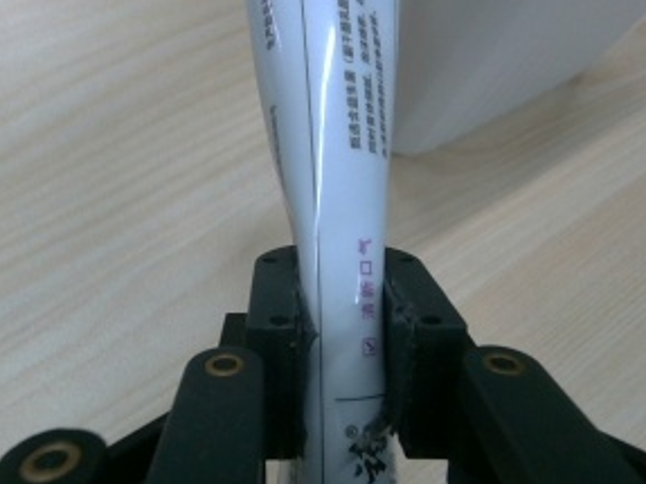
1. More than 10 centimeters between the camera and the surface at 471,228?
yes
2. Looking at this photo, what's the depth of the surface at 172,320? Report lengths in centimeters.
18.7 centimeters
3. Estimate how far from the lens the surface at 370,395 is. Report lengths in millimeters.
85 millimeters
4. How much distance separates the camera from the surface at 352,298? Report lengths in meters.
0.089 meters
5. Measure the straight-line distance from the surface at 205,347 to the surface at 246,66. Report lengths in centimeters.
13.4 centimeters
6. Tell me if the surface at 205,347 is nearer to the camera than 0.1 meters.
no
